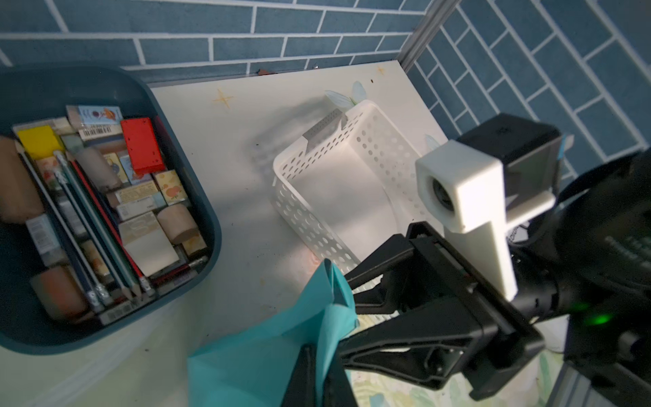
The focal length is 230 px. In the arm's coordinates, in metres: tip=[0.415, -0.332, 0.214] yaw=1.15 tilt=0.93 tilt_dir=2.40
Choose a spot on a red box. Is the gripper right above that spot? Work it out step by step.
Red box: pixel (143, 149)
Spot straight below the gripper: (251, 329)
Offset right in the image ≈ -0.141 m
Offset up in the image ≈ 0.176 m
Image right, in the arm's axes = (cos(yaw), sin(yaw)) = (cos(1.15), sin(1.15)) = (0.408, 0.913)
Image up, in the arm's axes = (-sin(yaw), cos(yaw)) = (-0.913, 0.408)
Move = offset right * image right + offset up * image up = -0.141 * (0.408, 0.913) + 0.176 * (-0.913, 0.408) = (-0.218, -0.057) m
Target = tip + move = (0.415, -0.332) + (-0.218, -0.057) = (0.197, -0.389) m
Length of the move = sqrt((-0.218)^2 + (-0.057)^2) = 0.225 m
Lined up (within 0.02 m)? 0.225 >= 0.02, so no
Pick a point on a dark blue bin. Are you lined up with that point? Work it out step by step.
Dark blue bin: pixel (102, 86)
Spot straight below the gripper: (251, 329)
Offset right in the image ≈ -0.188 m
Offset up in the image ≈ 0.230 m
Image right, in the arm's axes = (cos(yaw), sin(yaw)) = (cos(1.15), sin(1.15)) = (0.408, 0.913)
Image up, in the arm's axes = (-sin(yaw), cos(yaw)) = (-0.913, 0.408)
Move = offset right * image right + offset up * image up = -0.188 * (0.408, 0.913) + 0.230 * (-0.913, 0.408) = (-0.287, -0.078) m
Target = tip + move = (0.415, -0.332) + (-0.287, -0.078) = (0.128, -0.410) m
Length of the move = sqrt((-0.287)^2 + (-0.078)^2) = 0.297 m
Lined up (within 0.02 m)? 0.297 >= 0.02, so no
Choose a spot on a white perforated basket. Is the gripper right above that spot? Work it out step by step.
White perforated basket: pixel (344, 198)
Spot straight below the gripper: (251, 329)
Offset right in the image ≈ 0.129 m
Offset up in the image ≈ 0.180 m
Image right, in the arm's axes = (cos(yaw), sin(yaw)) = (cos(1.15), sin(1.15)) = (0.408, 0.913)
Image up, in the arm's axes = (-sin(yaw), cos(yaw)) = (-0.913, 0.408)
Move = offset right * image right + offset up * image up = 0.129 * (0.408, 0.913) + 0.180 * (-0.913, 0.408) = (-0.112, 0.191) m
Target = tip + move = (0.415, -0.332) + (-0.112, 0.191) = (0.303, -0.141) m
Length of the move = sqrt((-0.112)^2 + 0.191^2) = 0.221 m
Lined up (within 0.02 m)? 0.221 >= 0.02, so no
